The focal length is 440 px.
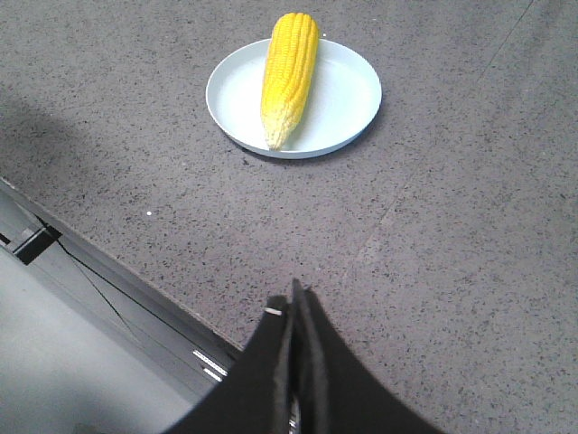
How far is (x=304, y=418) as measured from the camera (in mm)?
87

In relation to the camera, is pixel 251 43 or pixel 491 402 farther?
pixel 251 43

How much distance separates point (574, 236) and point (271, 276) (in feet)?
0.851

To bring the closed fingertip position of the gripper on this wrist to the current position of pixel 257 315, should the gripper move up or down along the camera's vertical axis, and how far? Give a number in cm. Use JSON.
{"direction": "down", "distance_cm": 5.2}

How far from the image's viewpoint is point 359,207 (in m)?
0.402

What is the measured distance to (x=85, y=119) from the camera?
18.70 inches

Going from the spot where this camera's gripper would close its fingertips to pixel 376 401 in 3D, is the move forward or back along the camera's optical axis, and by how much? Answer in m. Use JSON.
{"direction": "back", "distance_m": 0.048}

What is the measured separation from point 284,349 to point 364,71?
449mm

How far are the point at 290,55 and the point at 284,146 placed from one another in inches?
3.68

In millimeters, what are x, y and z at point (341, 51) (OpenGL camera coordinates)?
(64, 177, -510)

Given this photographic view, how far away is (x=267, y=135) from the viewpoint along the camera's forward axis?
1.359 ft

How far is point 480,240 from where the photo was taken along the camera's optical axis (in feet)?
1.243

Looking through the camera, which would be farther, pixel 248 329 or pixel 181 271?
pixel 181 271

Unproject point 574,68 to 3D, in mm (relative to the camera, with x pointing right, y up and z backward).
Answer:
(331, 158, -514)

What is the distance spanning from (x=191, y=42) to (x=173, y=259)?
0.307 m

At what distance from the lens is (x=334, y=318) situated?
340mm

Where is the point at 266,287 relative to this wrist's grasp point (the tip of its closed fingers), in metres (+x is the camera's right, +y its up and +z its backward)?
(-0.018, -0.033, -0.240)

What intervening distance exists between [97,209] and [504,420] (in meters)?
0.362

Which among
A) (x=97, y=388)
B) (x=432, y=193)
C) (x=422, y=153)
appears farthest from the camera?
(x=97, y=388)

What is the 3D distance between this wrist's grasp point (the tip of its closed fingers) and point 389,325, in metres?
0.240

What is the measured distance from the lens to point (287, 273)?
0.364 meters

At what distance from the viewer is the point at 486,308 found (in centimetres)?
34.3

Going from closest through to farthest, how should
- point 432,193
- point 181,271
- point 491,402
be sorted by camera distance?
point 491,402
point 181,271
point 432,193

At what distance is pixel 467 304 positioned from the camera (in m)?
0.346

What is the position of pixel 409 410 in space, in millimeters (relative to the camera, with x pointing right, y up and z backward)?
(18, -30, -67)

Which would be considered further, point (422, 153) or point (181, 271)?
point (422, 153)
